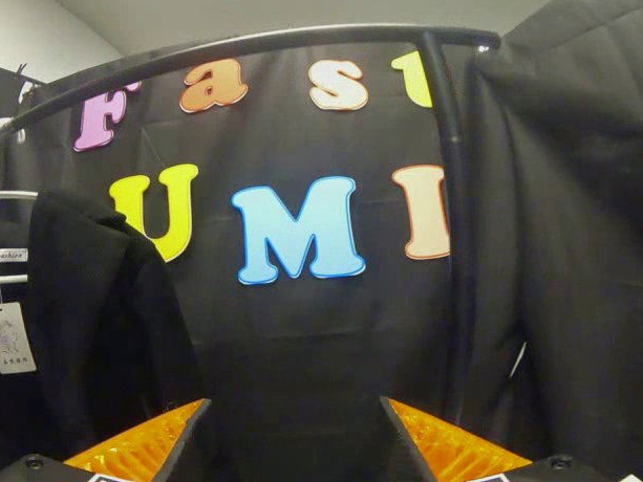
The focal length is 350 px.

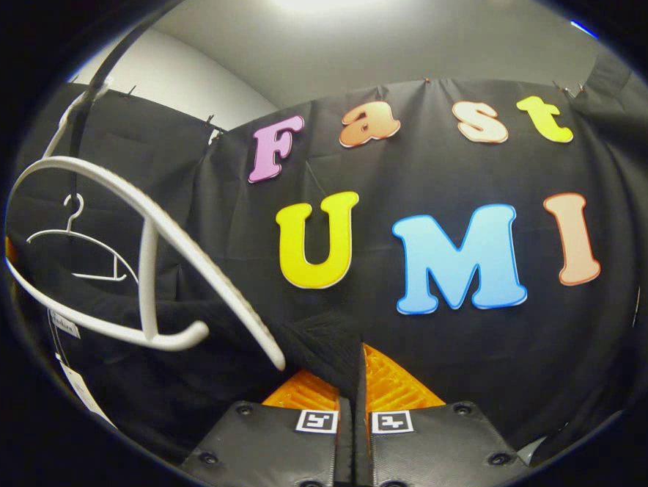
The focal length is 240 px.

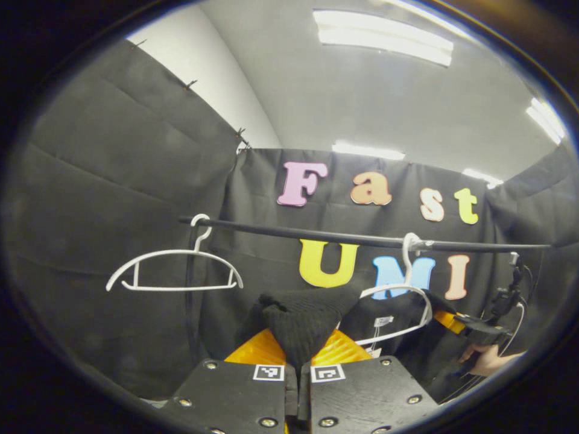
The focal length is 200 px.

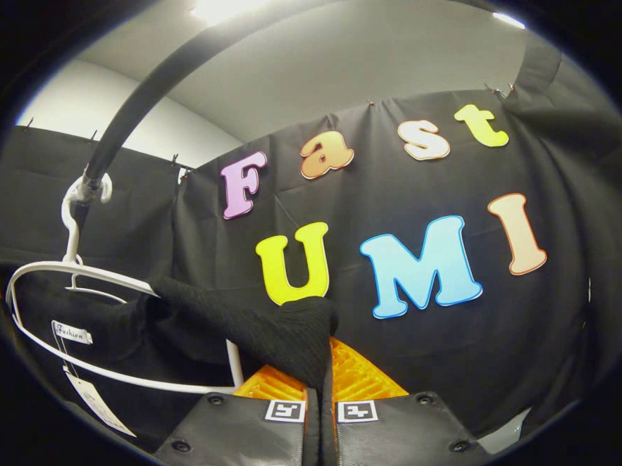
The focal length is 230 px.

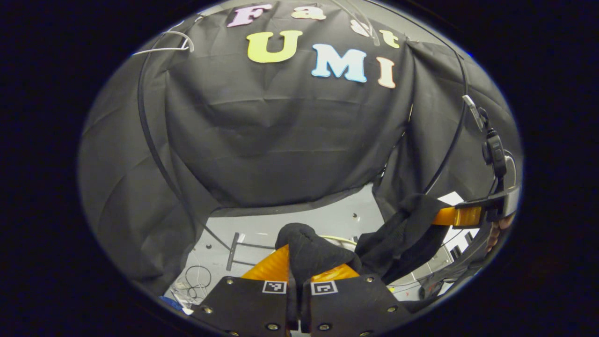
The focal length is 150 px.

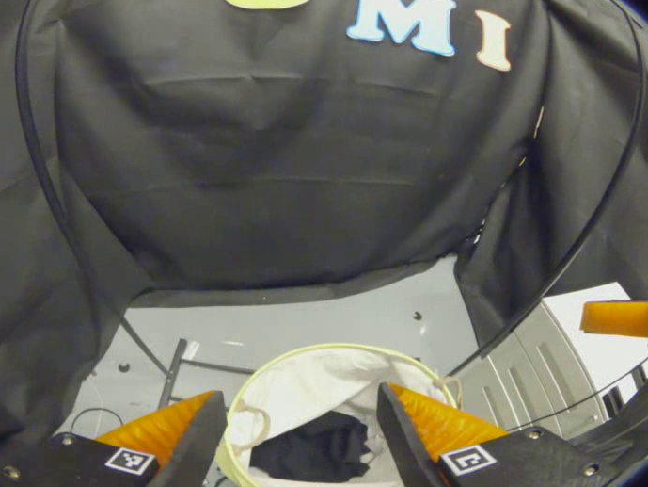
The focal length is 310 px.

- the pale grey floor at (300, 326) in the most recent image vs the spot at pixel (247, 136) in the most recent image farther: pale grey floor at (300, 326) in the most recent image
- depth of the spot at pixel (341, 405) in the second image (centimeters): 7.3
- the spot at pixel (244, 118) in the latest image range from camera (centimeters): 70.3
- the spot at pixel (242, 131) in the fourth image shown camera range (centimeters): 254.9
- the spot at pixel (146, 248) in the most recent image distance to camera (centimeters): 95.3
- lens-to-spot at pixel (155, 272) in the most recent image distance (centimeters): 104.5
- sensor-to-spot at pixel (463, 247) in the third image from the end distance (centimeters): 58.1
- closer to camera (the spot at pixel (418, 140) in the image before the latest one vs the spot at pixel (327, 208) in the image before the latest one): spot at pixel (418, 140) in the image before the latest one
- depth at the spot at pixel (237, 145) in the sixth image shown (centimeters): 75.6
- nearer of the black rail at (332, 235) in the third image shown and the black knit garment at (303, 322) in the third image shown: black knit garment
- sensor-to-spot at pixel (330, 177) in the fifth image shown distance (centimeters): 102.5
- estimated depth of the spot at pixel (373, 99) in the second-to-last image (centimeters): 67.5
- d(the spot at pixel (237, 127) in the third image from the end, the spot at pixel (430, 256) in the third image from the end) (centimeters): 278.0
